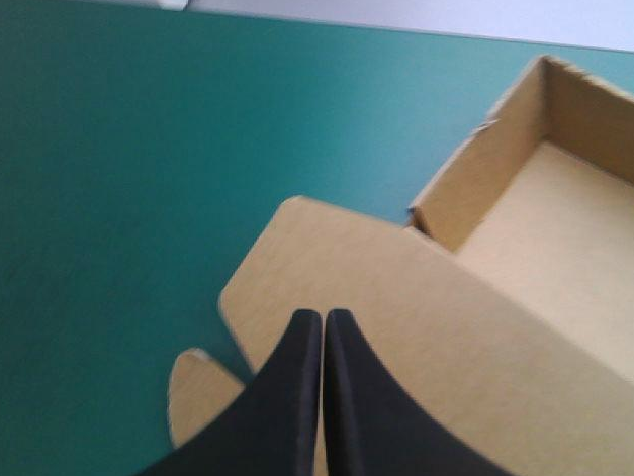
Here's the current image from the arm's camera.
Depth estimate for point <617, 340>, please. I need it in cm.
40.8
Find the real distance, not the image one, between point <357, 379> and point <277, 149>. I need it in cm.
47.3
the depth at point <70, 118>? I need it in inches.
23.9
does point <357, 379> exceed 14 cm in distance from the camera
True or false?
False
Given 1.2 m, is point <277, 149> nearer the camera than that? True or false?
True
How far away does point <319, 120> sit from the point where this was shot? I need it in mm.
549
